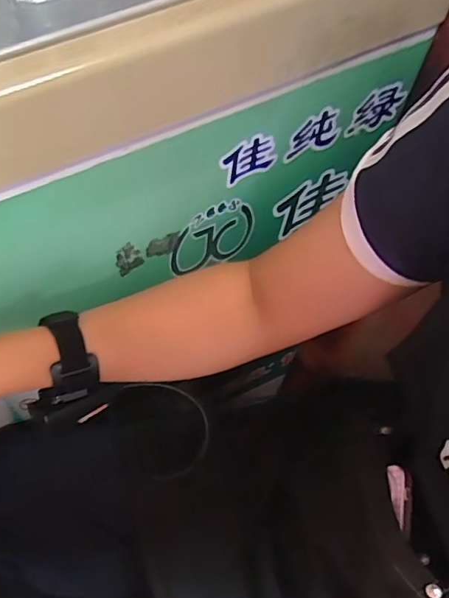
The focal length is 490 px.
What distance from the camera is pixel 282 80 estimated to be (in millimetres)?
411

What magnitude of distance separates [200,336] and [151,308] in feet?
0.15

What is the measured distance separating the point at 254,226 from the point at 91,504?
317 millimetres

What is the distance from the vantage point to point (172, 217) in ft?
1.45

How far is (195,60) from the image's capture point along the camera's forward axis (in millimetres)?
350

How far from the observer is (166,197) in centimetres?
42.2

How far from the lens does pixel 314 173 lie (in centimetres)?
52.0

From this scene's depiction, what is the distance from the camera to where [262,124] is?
432mm

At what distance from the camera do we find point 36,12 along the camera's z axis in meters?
0.41

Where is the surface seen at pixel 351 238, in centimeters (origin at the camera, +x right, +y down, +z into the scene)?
(7.0, -3.0, 33.6)

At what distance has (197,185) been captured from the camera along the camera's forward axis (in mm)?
434

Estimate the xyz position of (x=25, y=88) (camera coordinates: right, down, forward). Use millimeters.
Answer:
(-120, -118, 297)

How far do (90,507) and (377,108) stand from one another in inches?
17.58

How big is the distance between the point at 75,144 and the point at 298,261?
6.63 inches

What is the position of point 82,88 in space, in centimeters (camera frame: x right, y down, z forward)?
(-8.9, -12.0, 30.9)

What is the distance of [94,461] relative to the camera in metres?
0.47

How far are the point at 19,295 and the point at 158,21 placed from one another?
21.3 cm

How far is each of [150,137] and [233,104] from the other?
6.8 cm
